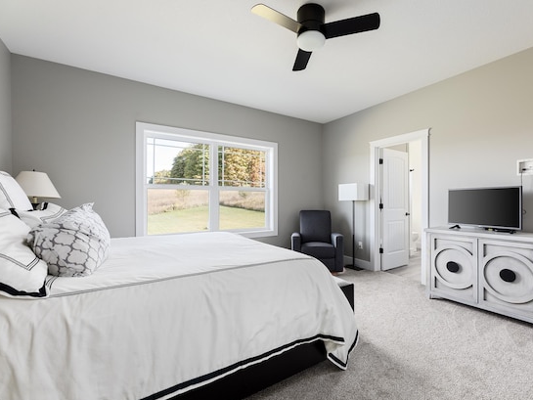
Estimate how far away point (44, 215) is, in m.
1.789
